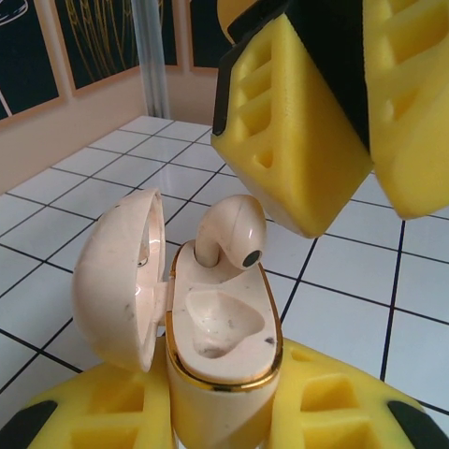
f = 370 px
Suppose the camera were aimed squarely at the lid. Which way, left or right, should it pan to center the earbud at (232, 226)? Right
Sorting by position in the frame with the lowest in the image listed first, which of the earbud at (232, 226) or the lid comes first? The lid
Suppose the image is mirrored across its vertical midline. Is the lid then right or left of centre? Right
